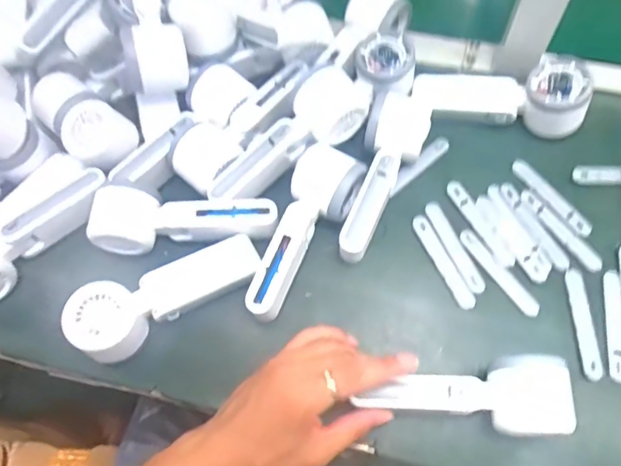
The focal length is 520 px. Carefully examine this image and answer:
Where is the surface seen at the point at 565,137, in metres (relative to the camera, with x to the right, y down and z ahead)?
(0.253, -0.094, 0.511)

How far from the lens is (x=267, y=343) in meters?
0.484

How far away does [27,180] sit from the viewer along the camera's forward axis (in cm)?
50.0

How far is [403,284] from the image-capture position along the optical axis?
1.532 ft

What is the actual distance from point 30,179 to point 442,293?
404 mm

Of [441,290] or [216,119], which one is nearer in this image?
[441,290]

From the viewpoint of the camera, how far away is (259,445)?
37.0cm

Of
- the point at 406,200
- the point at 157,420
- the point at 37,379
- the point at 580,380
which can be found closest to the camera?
the point at 580,380

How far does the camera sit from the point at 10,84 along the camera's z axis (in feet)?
1.589

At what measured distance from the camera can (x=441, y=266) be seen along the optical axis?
0.469m

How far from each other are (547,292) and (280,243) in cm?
24.1

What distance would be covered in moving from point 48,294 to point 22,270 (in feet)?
0.106

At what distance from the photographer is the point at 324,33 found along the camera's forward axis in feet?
1.758

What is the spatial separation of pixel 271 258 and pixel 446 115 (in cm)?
23.2

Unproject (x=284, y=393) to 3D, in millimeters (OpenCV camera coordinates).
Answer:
(-19, 115, 369)

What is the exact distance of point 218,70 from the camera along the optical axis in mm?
503

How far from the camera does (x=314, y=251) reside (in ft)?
1.551

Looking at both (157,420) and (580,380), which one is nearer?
(580,380)

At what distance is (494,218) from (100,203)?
0.362 meters

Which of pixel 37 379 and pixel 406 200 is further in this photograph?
pixel 37 379

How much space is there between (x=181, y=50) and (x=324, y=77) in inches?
5.21

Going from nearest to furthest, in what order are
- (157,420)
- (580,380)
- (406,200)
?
(580,380) < (406,200) < (157,420)

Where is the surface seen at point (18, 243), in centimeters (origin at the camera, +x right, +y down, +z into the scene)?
(-25.7, 1.0, 45.8)
